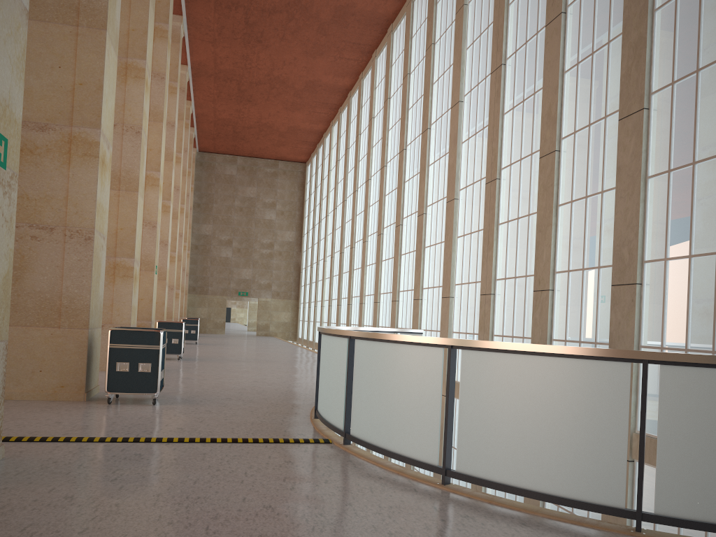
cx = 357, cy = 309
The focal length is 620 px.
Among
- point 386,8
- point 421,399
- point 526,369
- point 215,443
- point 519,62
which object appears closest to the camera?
point 526,369

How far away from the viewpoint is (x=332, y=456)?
8.72m

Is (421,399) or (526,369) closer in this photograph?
(526,369)

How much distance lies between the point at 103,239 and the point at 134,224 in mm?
5620

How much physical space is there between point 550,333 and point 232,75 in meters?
31.7

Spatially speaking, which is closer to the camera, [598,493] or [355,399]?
[598,493]

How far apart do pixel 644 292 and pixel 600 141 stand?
3.85m

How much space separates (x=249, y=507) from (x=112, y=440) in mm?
3639

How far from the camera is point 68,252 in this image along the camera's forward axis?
41.4ft

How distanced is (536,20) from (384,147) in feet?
50.1

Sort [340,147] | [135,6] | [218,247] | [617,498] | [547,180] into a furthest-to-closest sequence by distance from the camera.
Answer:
[218,247] > [340,147] > [135,6] > [547,180] > [617,498]

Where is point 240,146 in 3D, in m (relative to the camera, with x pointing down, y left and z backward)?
(-14.86, 10.77, -56.57)

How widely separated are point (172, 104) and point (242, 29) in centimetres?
577

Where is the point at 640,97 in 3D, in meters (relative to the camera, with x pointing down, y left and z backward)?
(-4.26, -5.68, -12.46)

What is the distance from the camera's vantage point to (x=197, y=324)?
37.8 meters

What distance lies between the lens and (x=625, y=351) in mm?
6069

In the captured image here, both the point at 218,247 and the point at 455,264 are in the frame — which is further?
the point at 218,247

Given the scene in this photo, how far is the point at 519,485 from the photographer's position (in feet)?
21.9

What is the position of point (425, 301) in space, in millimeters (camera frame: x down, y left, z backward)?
(-324, -2713, -24881)

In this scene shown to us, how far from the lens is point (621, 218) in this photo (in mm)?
12805

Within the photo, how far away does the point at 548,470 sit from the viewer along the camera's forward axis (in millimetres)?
6494

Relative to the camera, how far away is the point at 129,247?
1912cm

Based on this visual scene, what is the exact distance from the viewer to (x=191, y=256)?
58.9m
